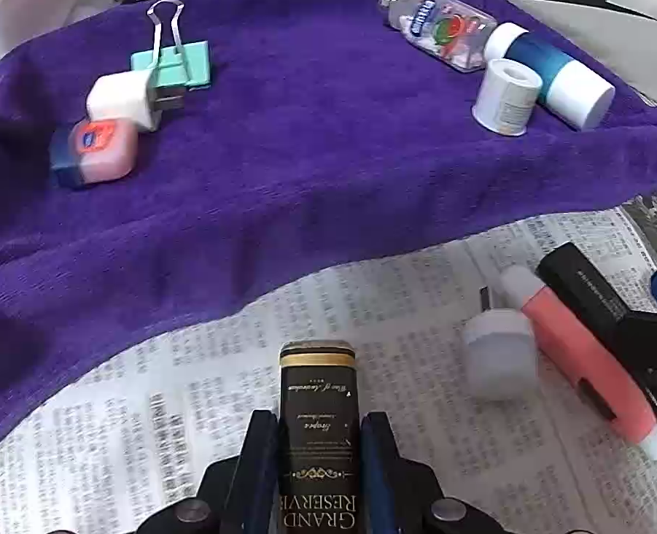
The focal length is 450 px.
Compute the depth of the white charger located at column 123, row 98 in camera coordinates. Give it in centimetres. A rough figure will do.
Answer: 18 cm
From where this photo was taken, how far away is the tape roll located at column 504, row 98? Give it in centimetres. A rough figure will do.
Answer: 19 cm
Seen from the camera, which is farther off, the blue-white bottle located at column 558, row 76 or the purple towel located at column 287, row 185?
Answer: the blue-white bottle
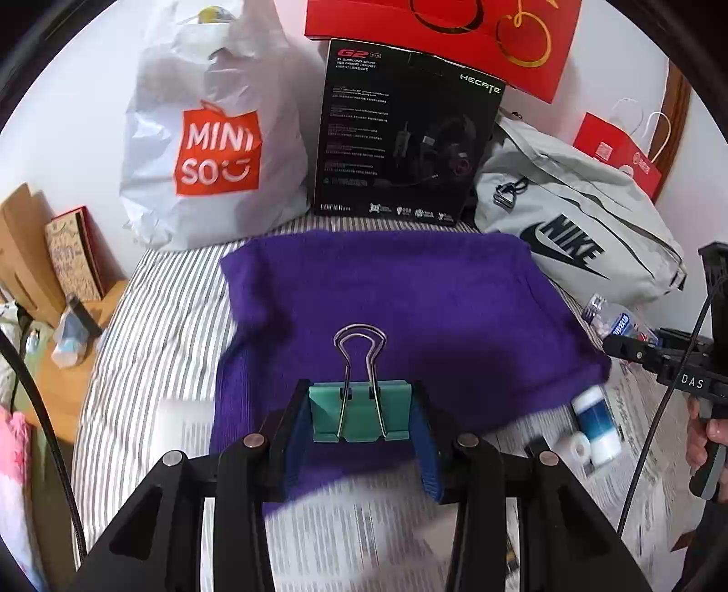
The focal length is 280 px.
Compute the depth of the point at column 282, row 438 in camera coordinates. Give it in centimetres. A rough figure will do.
Answer: 8 cm
From where this photo was taken, how far away is the green clip located at column 359, row 412? Give it in centimetres. A rough figure will do.
Answer: 11 cm
Seen from the camera, which is farther off, the point at column 270, row 398 or the purple cloth located at column 410, row 292?
Answer: the purple cloth located at column 410, row 292
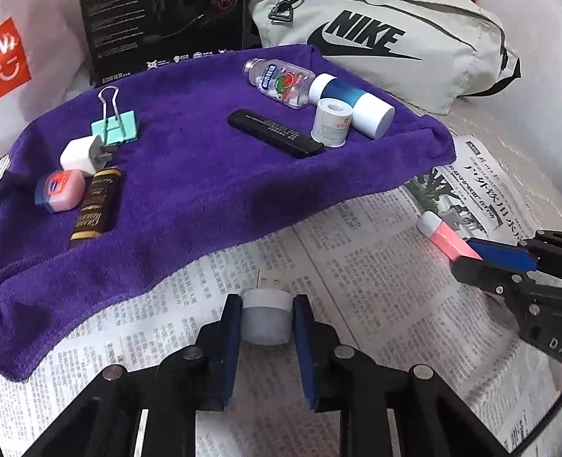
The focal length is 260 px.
Compute the depth of the black stick located at column 275, row 134 in camera coordinates. Give it in centimetres. A rough figure will do.
Answer: 19 cm
From where this photo was taken, how far away is the white USB plug located at column 265, row 318? Give it in centimetres. A rough figure will do.
Answer: 10 cm
Seen from the camera, which is farther off, the point at column 385, row 301 or the towel located at column 192, row 178?
Answer: the towel located at column 192, row 178
